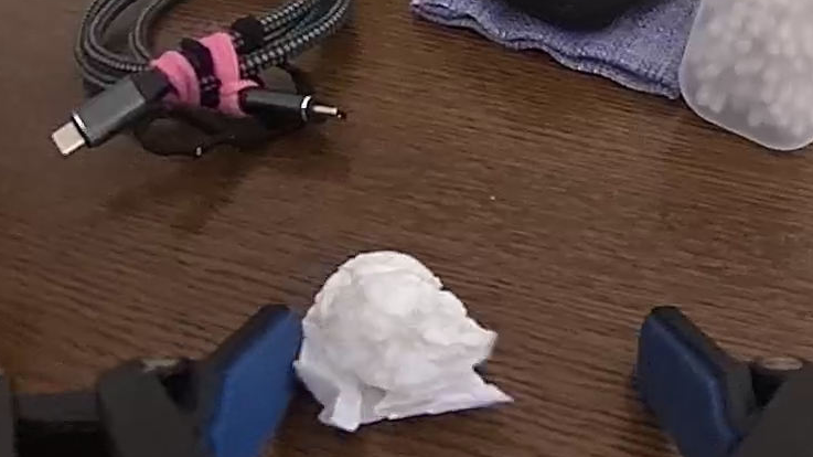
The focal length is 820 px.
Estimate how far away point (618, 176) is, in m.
0.211
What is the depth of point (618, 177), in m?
0.210
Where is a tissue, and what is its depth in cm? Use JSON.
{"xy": [393, 344], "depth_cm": 14.8}
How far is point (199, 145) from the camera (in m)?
0.207
